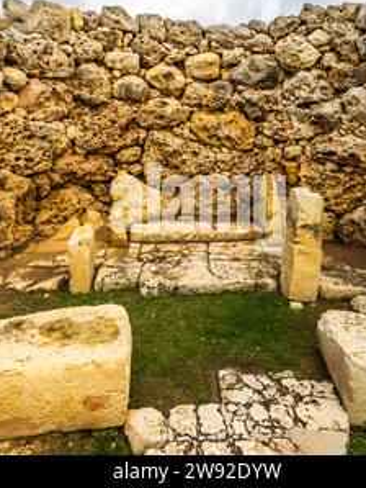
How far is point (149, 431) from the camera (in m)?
2.516
